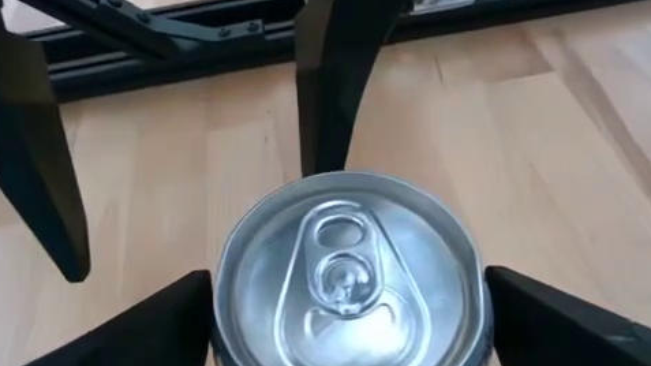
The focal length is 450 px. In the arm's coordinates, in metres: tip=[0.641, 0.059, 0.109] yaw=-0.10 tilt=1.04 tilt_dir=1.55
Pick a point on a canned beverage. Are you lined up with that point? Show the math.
Canned beverage: pixel (352, 342)
Going straight down, the gripper lands at: (351, 297)
Error right in the picture ≈ 0.000 m
Error up in the picture ≈ -0.018 m
Picture right, in the arm's axes = (cos(yaw), sin(yaw)) = (cos(-0.10), sin(-0.10)) = (0.995, -0.100)
Picture up, in the arm's axes = (-sin(yaw), cos(yaw)) = (0.100, 0.995)
Move = error right · picture right + error up · picture up = 0.000 · (0.995, -0.100) + (-0.018) · (0.100, 0.995) = (-0.002, -0.018) m
Target = tip + move = (0.641, 0.059) + (-0.002, -0.018) = (0.639, 0.041) m
Distance to move = √((-0.002)² + (-0.018)²) = 0.018 m
Lined up (within 0.02 m)? 0.018 < 0.02, so yes
